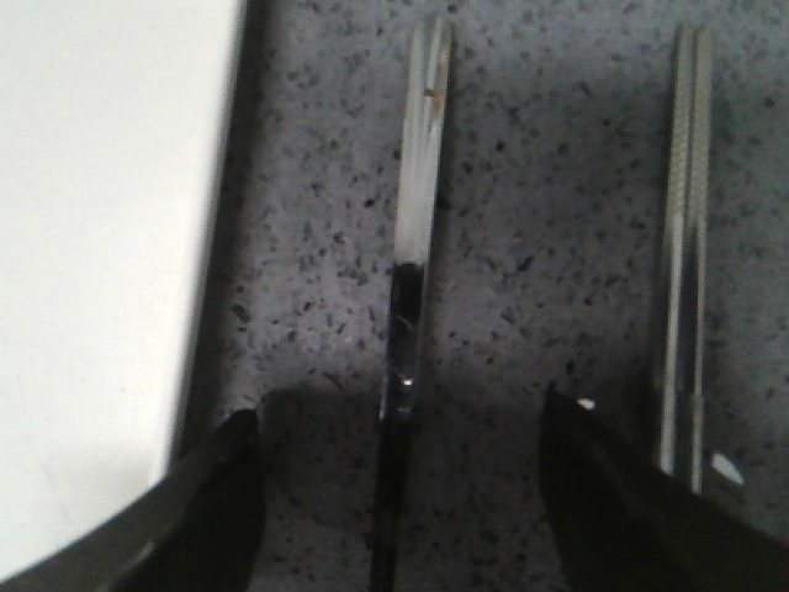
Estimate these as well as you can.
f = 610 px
Teleop check: in the wrist view, should I jog up or down to line up with the tray @ column 100, row 246, and how far?
a: down by 1.3 inches b: up by 1.3 inches
=> b
Give the vertical distance between the gripper's pointing direction and the slim utensil handle @ column 414, row 173 in the hand-mounted camera view.
a: up by 1.9 inches b: down by 1.9 inches
=> a
How far away from the viewer does the tray @ column 100, row 246 sit?
a: 1.1 inches b: 2.4 inches c: 5.1 inches d: 0.5 inches
=> c
Sideways adjustment for the tray @ column 100, row 246?
a: right by 2.6 inches b: left by 2.6 inches
=> b
